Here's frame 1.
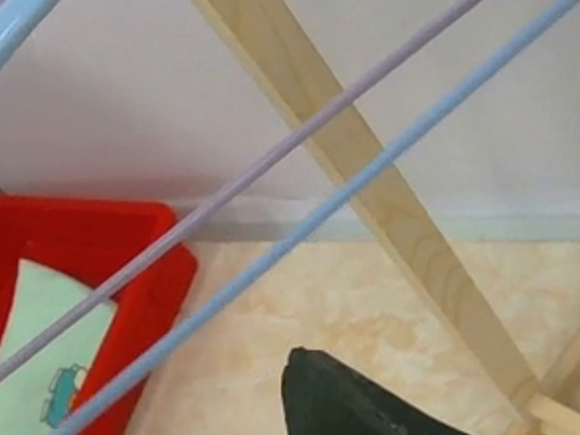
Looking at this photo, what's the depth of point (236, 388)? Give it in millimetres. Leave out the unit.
708
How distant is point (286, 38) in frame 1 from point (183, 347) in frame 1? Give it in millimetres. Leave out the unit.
480
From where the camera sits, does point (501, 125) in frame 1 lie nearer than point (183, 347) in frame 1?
Yes.
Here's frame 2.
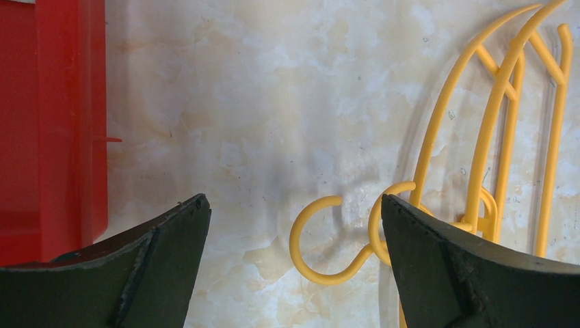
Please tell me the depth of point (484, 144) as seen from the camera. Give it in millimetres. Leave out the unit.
220
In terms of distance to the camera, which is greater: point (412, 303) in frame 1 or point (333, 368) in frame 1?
point (412, 303) in frame 1
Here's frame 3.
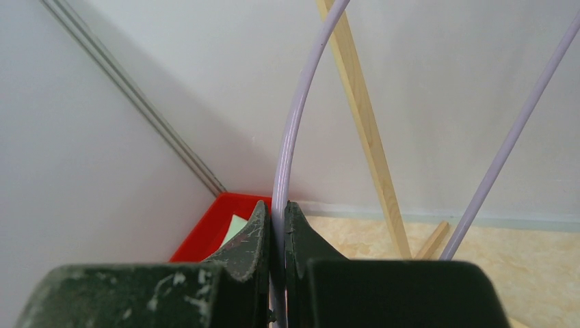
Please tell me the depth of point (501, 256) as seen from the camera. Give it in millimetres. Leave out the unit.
524
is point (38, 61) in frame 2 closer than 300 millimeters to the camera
Yes.
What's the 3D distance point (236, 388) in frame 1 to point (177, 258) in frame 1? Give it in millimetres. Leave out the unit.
134
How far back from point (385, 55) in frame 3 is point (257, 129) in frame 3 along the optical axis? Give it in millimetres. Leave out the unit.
245
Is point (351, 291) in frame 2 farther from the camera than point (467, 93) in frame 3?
No.
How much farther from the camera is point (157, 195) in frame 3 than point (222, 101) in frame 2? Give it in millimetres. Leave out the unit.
617
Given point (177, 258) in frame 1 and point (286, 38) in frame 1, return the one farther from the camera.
point (177, 258) in frame 1
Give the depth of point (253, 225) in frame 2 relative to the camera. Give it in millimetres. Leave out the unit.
205
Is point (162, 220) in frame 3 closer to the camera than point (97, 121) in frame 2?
No.
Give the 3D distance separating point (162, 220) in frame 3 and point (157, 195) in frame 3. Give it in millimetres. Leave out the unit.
73
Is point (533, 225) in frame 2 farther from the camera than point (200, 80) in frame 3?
No.
